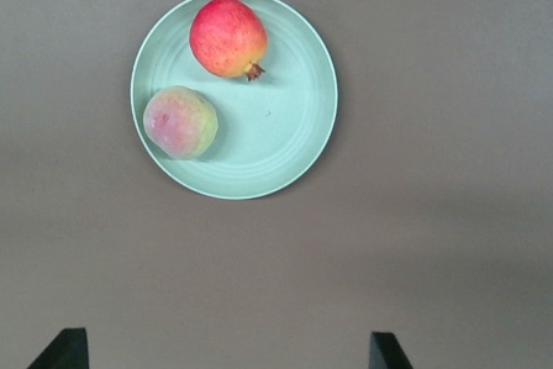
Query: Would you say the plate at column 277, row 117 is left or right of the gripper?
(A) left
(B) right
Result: B
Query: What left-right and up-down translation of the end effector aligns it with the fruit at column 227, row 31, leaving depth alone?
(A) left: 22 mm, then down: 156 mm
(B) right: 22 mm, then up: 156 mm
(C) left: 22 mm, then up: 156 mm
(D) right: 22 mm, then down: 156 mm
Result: C
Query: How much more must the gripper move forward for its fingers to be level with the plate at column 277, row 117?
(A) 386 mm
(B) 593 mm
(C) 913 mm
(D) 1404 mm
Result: A
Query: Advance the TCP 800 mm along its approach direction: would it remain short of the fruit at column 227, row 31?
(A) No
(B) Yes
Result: A
